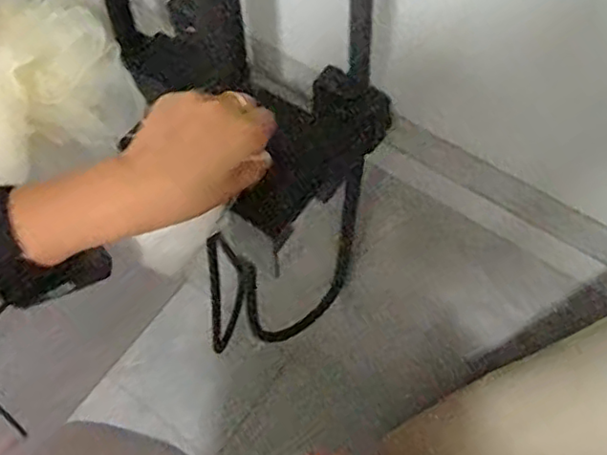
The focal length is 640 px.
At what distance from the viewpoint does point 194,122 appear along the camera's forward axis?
15.03 inches

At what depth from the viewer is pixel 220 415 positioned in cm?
128.7

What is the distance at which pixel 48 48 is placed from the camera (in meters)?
0.45

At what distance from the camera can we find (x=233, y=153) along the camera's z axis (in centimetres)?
38.5

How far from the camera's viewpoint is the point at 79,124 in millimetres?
487

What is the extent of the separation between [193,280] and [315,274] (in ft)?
1.20

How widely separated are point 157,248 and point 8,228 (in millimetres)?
133

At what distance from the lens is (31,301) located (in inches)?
17.22

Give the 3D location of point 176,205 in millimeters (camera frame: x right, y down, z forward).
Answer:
(-78, -13, 386)

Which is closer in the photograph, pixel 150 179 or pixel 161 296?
pixel 150 179

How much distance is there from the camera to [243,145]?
15.26 inches

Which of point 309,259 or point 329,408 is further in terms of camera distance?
point 309,259

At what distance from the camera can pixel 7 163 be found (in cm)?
48.1

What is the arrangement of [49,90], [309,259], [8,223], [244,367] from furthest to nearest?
[244,367]
[309,259]
[49,90]
[8,223]

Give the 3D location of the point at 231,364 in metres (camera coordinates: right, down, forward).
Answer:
(-0.150, 0.286, 1.324)

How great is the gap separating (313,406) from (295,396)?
0.04 metres

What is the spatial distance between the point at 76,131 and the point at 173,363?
37.17 inches

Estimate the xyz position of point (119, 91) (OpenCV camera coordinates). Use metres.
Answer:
(-0.144, -0.106, 0.492)

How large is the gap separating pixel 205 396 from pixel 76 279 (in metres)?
0.93

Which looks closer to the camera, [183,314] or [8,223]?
[8,223]

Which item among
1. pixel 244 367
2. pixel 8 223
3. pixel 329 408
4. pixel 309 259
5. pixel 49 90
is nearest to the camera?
pixel 8 223

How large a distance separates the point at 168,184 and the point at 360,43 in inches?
5.64

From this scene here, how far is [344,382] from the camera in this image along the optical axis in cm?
97.7
